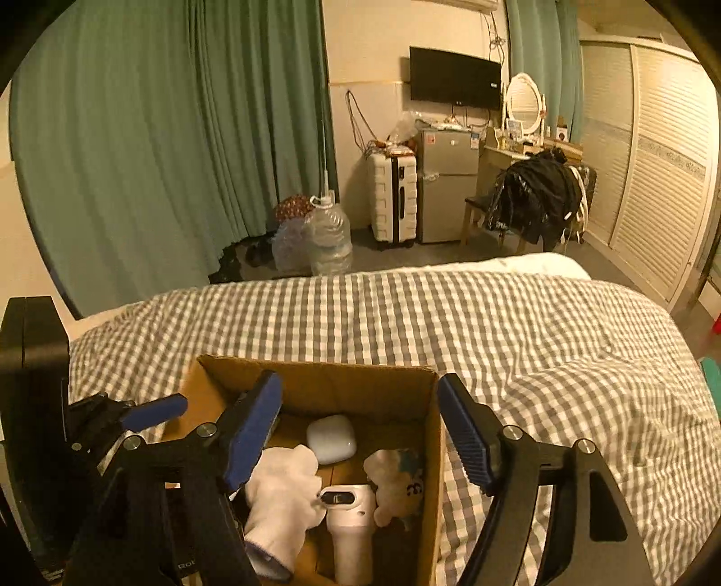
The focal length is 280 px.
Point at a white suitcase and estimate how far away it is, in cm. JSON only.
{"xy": [392, 198], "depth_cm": 165.8}
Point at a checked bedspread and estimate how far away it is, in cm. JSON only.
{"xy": [517, 342], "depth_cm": 33.6}
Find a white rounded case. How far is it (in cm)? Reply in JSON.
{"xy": [331, 438], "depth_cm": 24.3}
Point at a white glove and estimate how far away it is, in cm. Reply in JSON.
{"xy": [280, 491], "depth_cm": 18.2}
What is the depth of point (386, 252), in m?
1.867
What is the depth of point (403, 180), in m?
1.587
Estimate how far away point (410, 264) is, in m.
1.757
